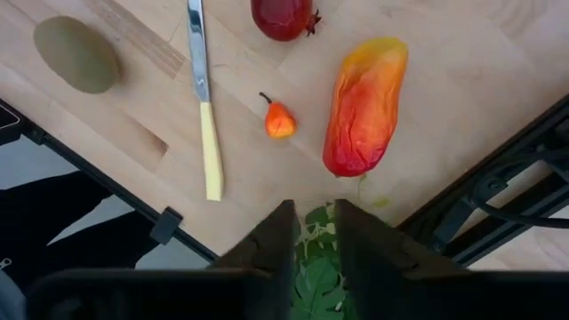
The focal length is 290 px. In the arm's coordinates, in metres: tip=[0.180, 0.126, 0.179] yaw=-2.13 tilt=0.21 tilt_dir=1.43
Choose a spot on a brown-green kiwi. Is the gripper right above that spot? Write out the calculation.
Brown-green kiwi: at (77, 54)
Going straight down, the gripper lands at: (332, 110)
Offset right in the picture ≈ -0.227 m
Offset up in the picture ≈ 0.040 m
Picture right, in the arm's axes = (cos(yaw), sin(yaw)) = (cos(-2.13), sin(-2.13)) = (-0.531, -0.848)
Picture up, in the arm's axes = (-sin(yaw), cos(yaw)) = (0.848, -0.531)
Move = offset right × picture right + offset up × picture up = -0.227 × (-0.531, -0.848) + 0.040 × (0.848, -0.531) = (0.154, 0.171) m
Target = tip + move = (0.180, 0.126) + (0.154, 0.171) = (0.334, 0.297) m
Length of the move = √(0.154² + 0.171²) = 0.230 m
Lined up (within 0.02 m)? 0.230 ≥ 0.02, so no
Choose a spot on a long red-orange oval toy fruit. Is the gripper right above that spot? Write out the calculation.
Long red-orange oval toy fruit: at (362, 124)
Going straight down, the gripper lands at: (332, 110)
Offset right in the picture ≈ 0.024 m
Offset up in the picture ≈ -0.008 m
Picture right, in the arm's axes = (cos(yaw), sin(yaw)) = (cos(-2.13), sin(-2.13)) = (-0.531, -0.848)
Picture up, in the arm's axes = (-sin(yaw), cos(yaw)) = (0.848, -0.531)
Move = offset right × picture right + offset up × picture up = 0.024 × (-0.531, -0.848) + (-0.008) × (0.848, -0.531) = (-0.020, -0.016) m
Target = tip + move = (0.180, 0.126) + (-0.020, -0.016) = (0.160, 0.110) m
Length of the move = √((-0.020)² + (-0.016)²) = 0.026 m
Lined up (within 0.02 m)? 0.026 ≥ 0.02, so no
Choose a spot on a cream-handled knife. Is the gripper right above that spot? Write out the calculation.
Cream-handled knife: at (212, 156)
Going straight down, the gripper lands at: (332, 110)
Offset right in the picture ≈ -0.125 m
Offset up in the picture ≈ -0.064 m
Picture right, in the arm's axes = (cos(yaw), sin(yaw)) = (cos(-2.13), sin(-2.13)) = (-0.531, -0.848)
Picture up, in the arm's axes = (-sin(yaw), cos(yaw)) = (0.848, -0.531)
Move = offset right × picture right + offset up × picture up = -0.125 × (-0.531, -0.848) + (-0.064) × (0.848, -0.531) = (0.012, 0.140) m
Target = tip + move = (0.180, 0.126) + (0.012, 0.140) = (0.192, 0.266) m
Length of the move = √(0.012² + 0.140²) = 0.141 m
Lined up (within 0.02 m)? 0.141 ≥ 0.02, so no
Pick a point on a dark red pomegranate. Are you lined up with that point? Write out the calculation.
Dark red pomegranate: at (283, 17)
Going straight down, the gripper lands at: (332, 110)
Offset right in the picture ≈ -0.042 m
Offset up in the picture ≈ 0.068 m
Picture right, in the arm's axes = (cos(yaw), sin(yaw)) = (cos(-2.13), sin(-2.13)) = (-0.531, -0.848)
Picture up, in the arm's axes = (-sin(yaw), cos(yaw)) = (0.848, -0.531)
Move = offset right × picture right + offset up × picture up = -0.042 × (-0.531, -0.848) + 0.068 × (0.848, -0.531) = (0.080, 0.000) m
Target = tip + move = (0.180, 0.126) + (0.080, 0.000) = (0.260, 0.126) m
Length of the move = √(0.080² + 0.000²) = 0.080 m
Lined up (within 0.02 m)? 0.080 ≥ 0.02, so no
